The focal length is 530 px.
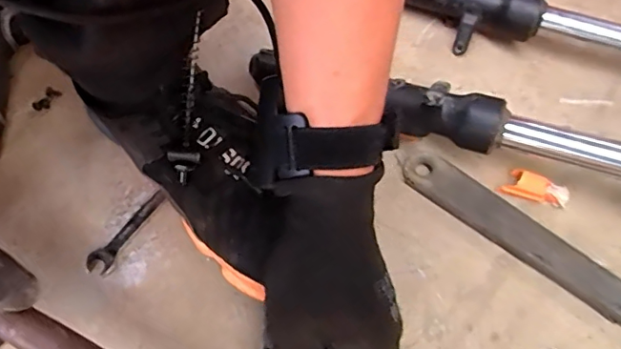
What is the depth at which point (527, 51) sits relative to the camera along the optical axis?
0.50 meters

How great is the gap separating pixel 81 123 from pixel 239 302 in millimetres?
223

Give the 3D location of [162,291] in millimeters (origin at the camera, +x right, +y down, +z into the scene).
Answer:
(-112, 89, 401)

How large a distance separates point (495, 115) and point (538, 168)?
79 millimetres

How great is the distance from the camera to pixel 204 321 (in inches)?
15.29

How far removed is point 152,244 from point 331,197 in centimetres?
20.9

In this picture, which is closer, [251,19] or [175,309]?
[175,309]

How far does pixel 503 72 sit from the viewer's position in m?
0.48

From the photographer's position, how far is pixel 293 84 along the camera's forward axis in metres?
0.27

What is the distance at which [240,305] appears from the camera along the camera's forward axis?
0.39 metres

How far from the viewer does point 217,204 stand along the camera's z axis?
0.36m

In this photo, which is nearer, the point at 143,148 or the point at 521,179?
the point at 143,148

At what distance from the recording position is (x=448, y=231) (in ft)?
1.36

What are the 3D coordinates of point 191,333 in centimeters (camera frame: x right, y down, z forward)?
(-8.7, 11.5, 38.5)

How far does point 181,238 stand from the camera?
41.6cm

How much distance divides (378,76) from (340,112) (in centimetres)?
2.6

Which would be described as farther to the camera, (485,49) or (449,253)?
(485,49)

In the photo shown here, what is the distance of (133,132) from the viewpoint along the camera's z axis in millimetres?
351

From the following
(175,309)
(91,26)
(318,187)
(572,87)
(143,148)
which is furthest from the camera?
(572,87)

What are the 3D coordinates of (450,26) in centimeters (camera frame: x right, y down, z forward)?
(13.2, -14.0, 50.2)

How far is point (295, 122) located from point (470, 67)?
27.9cm

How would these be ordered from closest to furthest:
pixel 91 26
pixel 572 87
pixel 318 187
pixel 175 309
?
pixel 91 26
pixel 318 187
pixel 175 309
pixel 572 87

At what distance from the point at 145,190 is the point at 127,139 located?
3.59 inches
